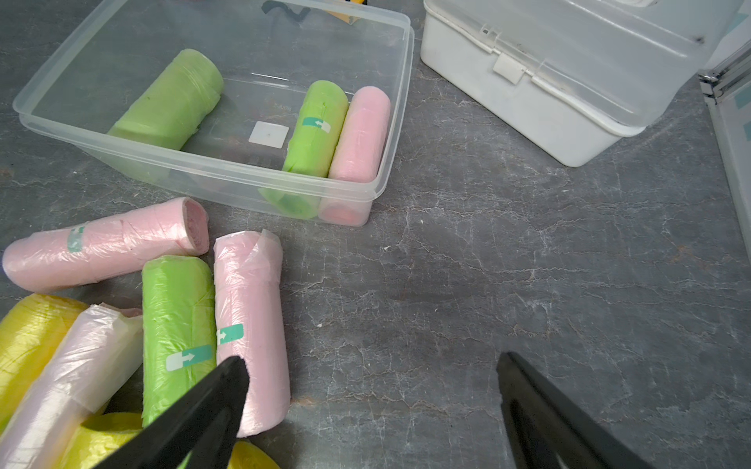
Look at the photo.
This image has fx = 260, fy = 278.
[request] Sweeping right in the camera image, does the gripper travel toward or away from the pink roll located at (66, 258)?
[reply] away from
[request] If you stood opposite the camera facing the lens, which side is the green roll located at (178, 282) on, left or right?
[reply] right
